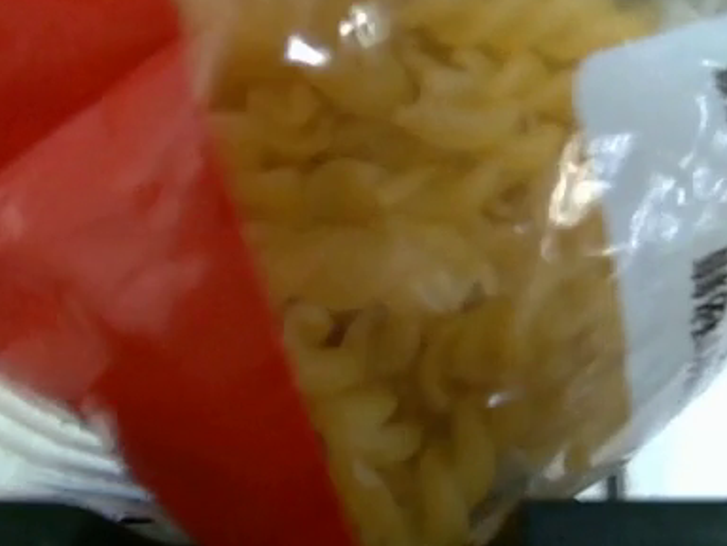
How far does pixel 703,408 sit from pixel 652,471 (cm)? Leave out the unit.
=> 4.0
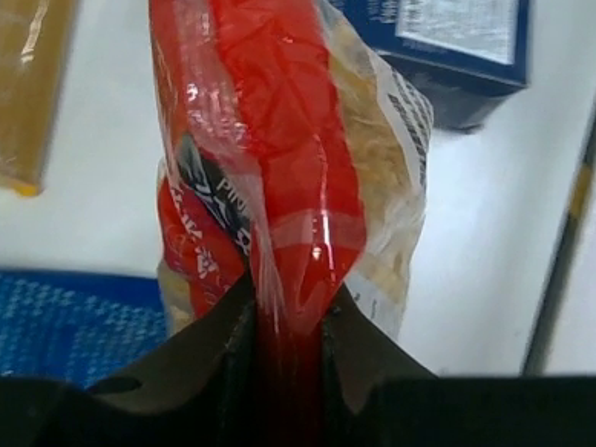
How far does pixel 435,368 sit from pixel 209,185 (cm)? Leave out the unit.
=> 25.6
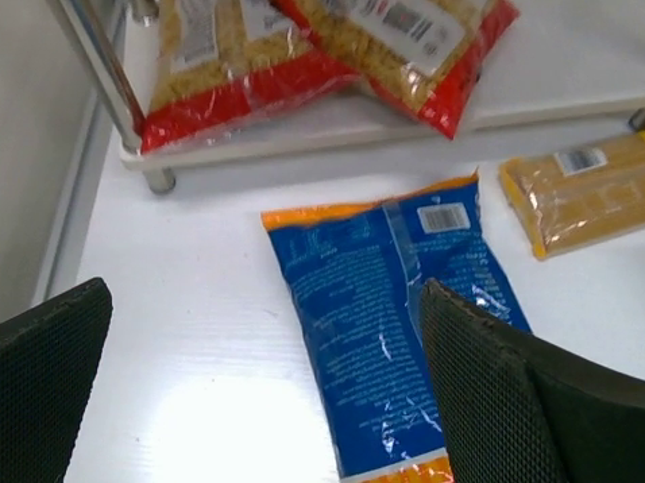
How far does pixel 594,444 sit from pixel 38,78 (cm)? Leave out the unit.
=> 56.1
